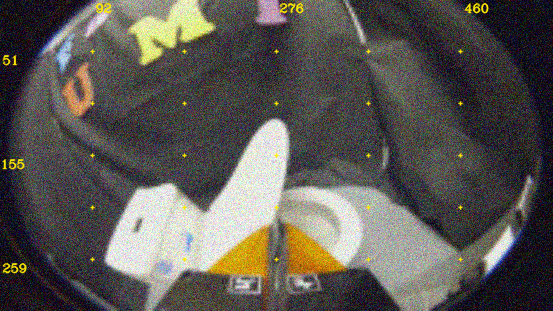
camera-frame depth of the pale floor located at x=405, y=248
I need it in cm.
It's 57.6 centimeters away.

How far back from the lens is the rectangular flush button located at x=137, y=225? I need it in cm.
Approximately 35.9 centimeters.

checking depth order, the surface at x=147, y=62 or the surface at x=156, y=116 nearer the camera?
The surface at x=147, y=62 is the nearer one.

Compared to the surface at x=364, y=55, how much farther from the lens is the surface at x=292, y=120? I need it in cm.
by 28.2 centimeters

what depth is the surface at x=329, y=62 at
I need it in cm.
Approximately 71.8 centimeters.

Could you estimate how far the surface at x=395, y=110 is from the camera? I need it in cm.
It's about 63.8 centimeters away.

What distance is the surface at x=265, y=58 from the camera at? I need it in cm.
70.8 centimeters, roughly.

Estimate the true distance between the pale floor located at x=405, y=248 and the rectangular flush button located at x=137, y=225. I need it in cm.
Just about 109.9 centimeters.

